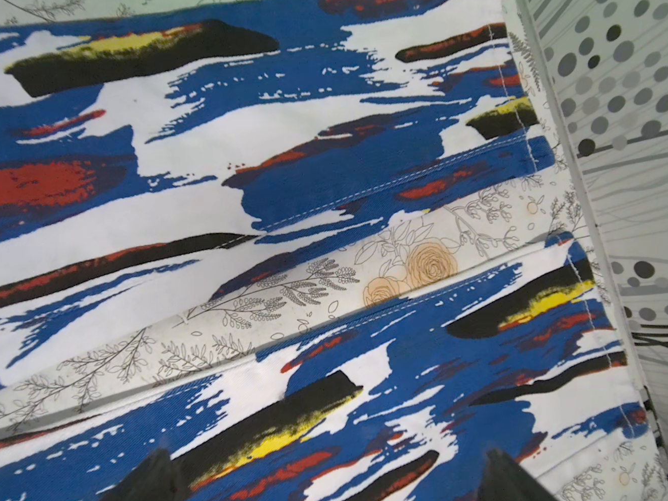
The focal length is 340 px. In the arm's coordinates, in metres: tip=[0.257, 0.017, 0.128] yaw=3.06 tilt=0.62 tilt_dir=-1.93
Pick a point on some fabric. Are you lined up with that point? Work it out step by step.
Fabric: pixel (327, 445)
Spot straight below the gripper: (293, 388)
Error right in the picture ≈ 0.022 m
Error up in the picture ≈ -0.032 m
Picture right, in the arm's axes = (cos(yaw), sin(yaw)) = (cos(3.06), sin(3.06)) = (-0.997, 0.082)
Picture up, in the arm's axes = (-sin(yaw), cos(yaw)) = (-0.082, -0.997)
Move = error right × picture right + error up × picture up = 0.022 × (-0.997, 0.082) + (-0.032) × (-0.082, -0.997) = (-0.019, 0.034) m
Target = tip + move = (0.257, 0.017) + (-0.019, 0.034) = (0.238, 0.051) m
Length of the move = √((-0.019)² + 0.034²) = 0.039 m
Lined up (within 0.02 m)? 0.039 ≥ 0.02, so no
